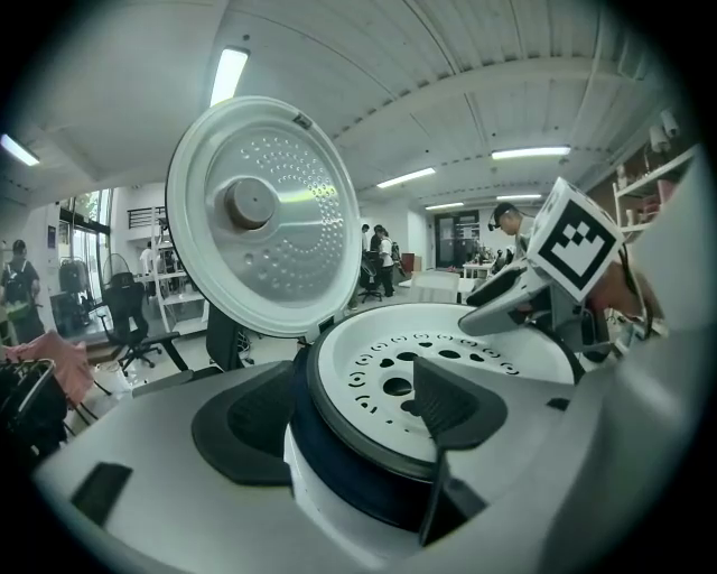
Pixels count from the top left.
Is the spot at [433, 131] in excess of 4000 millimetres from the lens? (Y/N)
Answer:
N
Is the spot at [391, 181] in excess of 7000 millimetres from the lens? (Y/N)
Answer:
N
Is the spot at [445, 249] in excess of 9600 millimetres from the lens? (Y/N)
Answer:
N
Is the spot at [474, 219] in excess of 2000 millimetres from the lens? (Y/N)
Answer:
Y
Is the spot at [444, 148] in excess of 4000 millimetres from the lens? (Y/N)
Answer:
N
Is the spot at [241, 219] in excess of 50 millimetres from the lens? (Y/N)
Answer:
Y
